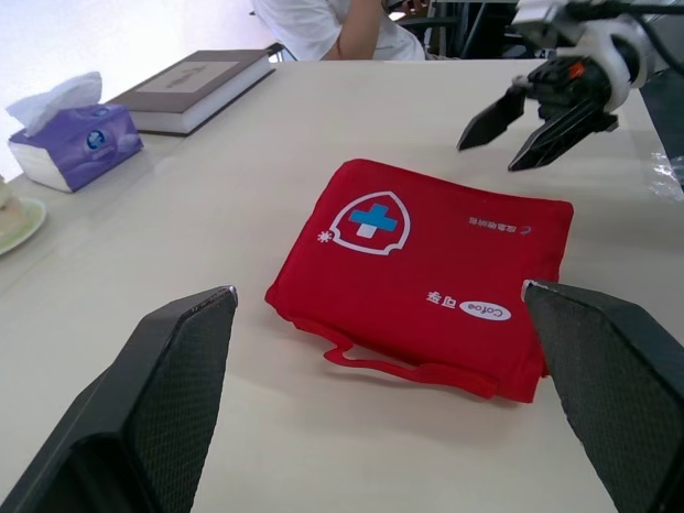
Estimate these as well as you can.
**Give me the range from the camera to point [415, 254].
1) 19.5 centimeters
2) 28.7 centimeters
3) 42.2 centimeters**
2)

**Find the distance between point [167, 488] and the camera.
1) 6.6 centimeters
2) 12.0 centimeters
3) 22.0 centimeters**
1)

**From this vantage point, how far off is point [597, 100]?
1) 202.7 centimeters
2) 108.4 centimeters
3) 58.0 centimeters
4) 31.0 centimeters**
4)

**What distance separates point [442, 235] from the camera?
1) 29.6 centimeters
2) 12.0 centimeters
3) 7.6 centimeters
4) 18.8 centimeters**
1)

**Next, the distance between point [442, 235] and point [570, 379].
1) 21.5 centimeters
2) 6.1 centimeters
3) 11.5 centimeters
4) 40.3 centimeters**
1)

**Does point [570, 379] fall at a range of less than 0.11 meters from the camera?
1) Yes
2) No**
1)

